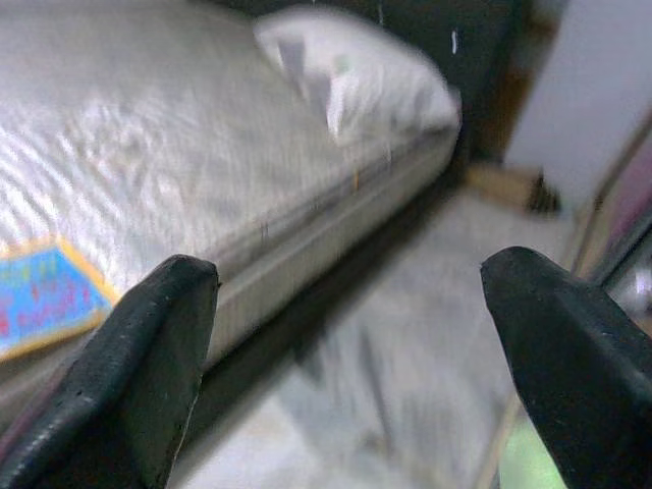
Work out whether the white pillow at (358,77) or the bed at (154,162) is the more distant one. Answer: white pillow
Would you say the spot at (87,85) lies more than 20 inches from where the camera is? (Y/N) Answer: Y.
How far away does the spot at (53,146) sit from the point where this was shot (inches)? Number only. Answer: 28.8
